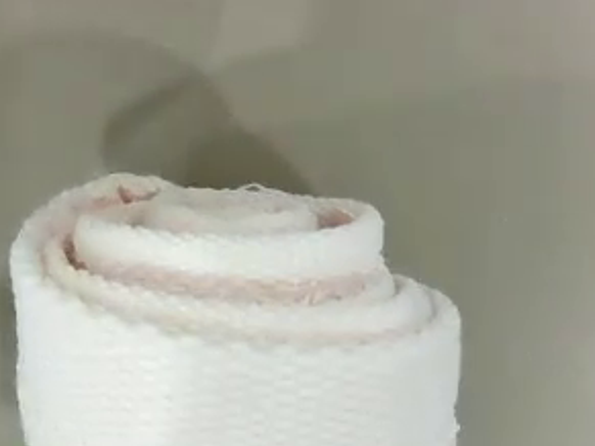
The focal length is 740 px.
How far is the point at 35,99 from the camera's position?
144 mm

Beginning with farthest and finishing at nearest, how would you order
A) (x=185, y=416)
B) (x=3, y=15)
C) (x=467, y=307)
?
(x=467, y=307) > (x=3, y=15) > (x=185, y=416)

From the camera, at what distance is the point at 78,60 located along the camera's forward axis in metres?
0.14

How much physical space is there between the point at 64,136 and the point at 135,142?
15 millimetres

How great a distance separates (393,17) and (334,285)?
0.08 m

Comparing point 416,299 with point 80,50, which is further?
point 80,50

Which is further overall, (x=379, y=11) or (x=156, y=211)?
(x=379, y=11)

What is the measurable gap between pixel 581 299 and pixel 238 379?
0.355 ft

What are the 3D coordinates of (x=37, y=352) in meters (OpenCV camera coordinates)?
(-0.033, 0.017, 0.091)

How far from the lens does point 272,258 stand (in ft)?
0.29

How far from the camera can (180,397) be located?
0.08 m

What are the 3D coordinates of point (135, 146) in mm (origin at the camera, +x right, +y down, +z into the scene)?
(-32, -16, 148)

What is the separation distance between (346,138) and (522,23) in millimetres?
44

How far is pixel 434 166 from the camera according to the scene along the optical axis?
153 mm

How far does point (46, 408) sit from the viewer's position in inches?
3.63

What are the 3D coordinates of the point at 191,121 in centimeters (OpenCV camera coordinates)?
(-2.1, -2.0, 14.7)

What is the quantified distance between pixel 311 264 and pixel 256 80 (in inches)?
2.66

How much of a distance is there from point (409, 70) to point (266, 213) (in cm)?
6.4

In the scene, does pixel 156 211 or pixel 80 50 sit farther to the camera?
pixel 80 50

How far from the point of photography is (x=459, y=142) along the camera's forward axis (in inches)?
5.99

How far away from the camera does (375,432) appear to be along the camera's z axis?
8.6cm

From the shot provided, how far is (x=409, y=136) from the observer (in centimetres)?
15.1

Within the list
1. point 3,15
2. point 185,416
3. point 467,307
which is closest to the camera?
point 185,416
